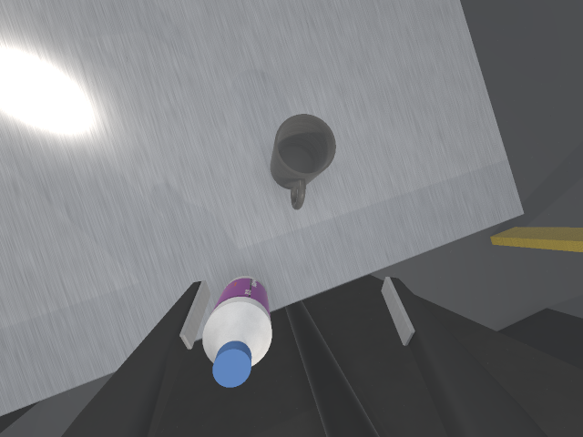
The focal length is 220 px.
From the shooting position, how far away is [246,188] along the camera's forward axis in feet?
1.15

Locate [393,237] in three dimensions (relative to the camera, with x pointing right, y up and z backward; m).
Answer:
(0.176, -0.032, -0.384)

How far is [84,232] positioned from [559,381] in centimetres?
85.7

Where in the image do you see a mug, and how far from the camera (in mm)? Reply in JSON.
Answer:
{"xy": [301, 154], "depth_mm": 360}

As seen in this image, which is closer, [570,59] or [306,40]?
[306,40]

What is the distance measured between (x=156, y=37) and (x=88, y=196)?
0.26 m

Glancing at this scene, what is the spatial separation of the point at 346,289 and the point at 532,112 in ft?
5.51

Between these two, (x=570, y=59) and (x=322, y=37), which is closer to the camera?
(x=322, y=37)

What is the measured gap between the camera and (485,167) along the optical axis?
1.364 feet

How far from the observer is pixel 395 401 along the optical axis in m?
0.48

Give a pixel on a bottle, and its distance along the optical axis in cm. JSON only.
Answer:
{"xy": [238, 330], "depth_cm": 20.2}

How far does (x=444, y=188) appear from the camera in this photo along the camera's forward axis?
40.2 cm

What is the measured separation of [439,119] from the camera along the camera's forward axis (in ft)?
1.33

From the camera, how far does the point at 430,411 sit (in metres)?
0.44

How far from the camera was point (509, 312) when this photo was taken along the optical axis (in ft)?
4.47

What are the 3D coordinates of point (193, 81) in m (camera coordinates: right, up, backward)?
(-0.151, 0.212, -0.342)

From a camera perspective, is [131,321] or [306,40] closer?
[131,321]

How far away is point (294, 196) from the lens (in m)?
0.33

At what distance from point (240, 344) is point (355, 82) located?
422 millimetres
